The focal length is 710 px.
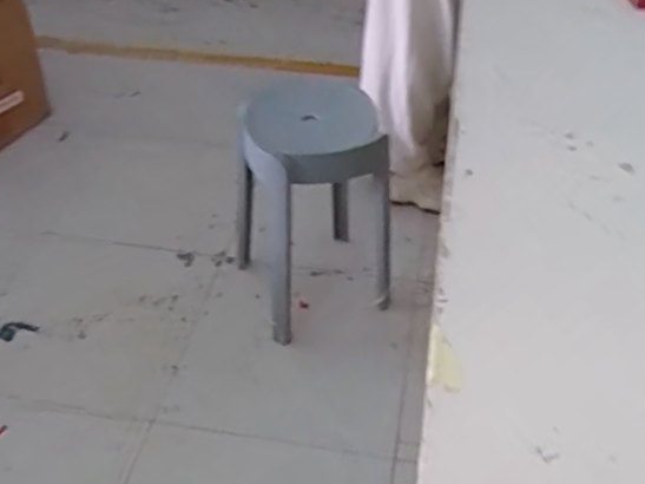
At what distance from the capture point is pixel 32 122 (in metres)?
2.023

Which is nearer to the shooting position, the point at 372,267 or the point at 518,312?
the point at 518,312

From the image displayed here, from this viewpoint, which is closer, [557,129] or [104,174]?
[557,129]

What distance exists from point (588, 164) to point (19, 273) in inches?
52.40

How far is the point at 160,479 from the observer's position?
1.271 m

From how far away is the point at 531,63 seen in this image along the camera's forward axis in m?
0.845

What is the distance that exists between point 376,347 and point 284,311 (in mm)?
211

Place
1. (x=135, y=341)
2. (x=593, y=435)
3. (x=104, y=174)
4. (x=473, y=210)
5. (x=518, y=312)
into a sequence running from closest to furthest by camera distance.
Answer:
(x=593, y=435) < (x=518, y=312) < (x=473, y=210) < (x=135, y=341) < (x=104, y=174)

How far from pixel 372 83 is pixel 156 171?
0.724 meters

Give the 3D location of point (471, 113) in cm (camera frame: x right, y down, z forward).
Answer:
(16.4, -14.1, 78.4)

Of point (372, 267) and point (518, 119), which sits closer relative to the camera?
point (518, 119)

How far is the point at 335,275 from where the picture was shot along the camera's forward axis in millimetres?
1618

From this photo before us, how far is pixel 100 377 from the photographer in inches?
55.93

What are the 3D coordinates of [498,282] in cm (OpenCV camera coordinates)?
(14.8, 3.4, 60.4)

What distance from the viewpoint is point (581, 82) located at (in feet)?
2.687

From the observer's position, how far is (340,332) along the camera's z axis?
1.476 meters

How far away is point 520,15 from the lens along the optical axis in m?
0.934

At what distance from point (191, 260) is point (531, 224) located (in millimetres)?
1132

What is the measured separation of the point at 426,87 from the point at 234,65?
2.804 feet

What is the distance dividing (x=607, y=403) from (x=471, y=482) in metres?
0.120

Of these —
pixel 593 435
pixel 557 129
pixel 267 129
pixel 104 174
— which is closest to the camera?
pixel 593 435

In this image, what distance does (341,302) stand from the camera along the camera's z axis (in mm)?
1554

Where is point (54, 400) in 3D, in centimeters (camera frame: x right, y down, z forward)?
(-51.5, 30.5, 138.8)
